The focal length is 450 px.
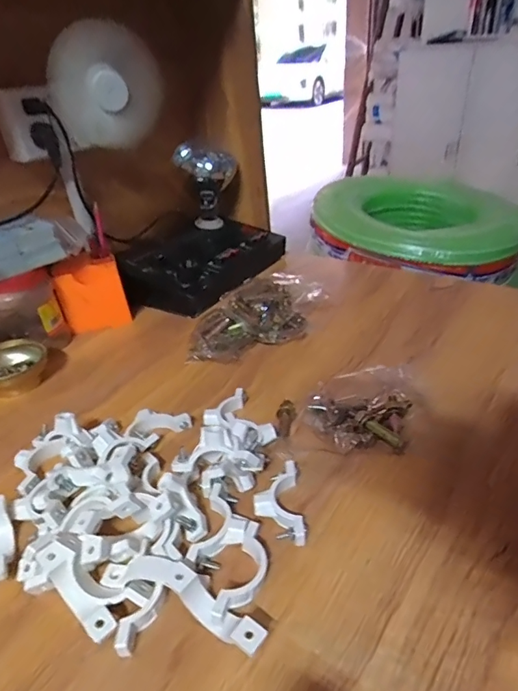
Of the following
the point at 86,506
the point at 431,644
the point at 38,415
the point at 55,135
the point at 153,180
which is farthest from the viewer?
the point at 153,180

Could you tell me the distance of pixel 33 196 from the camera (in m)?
0.692

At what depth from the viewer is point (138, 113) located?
0.644 m

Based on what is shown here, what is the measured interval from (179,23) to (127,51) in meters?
0.240

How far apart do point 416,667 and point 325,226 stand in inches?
36.26

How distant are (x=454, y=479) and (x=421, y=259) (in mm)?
620

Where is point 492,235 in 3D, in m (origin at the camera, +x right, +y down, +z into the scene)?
(0.530, -0.245, 1.025)

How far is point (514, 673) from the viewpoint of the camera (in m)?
0.278

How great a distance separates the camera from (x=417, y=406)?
501 mm

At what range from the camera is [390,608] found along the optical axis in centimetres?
32.4

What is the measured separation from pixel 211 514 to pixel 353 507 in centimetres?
13.4

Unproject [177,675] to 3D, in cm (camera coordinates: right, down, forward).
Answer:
(-5.8, 23.3, 29.7)

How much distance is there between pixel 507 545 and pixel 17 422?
1.856 feet

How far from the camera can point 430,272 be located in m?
0.953

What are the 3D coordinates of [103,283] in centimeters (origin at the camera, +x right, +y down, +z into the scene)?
(-24.3, -9.3, 73.9)

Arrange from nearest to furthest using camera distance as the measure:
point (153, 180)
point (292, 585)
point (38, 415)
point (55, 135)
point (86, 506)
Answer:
point (292, 585) → point (86, 506) → point (38, 415) → point (55, 135) → point (153, 180)

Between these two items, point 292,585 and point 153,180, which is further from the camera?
point 153,180

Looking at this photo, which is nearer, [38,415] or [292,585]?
[292,585]

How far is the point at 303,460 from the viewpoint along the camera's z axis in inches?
18.20

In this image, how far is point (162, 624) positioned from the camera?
32.5 centimetres

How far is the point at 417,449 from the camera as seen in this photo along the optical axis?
468 millimetres

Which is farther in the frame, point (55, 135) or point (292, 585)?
point (55, 135)

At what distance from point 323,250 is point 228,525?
31.71 inches
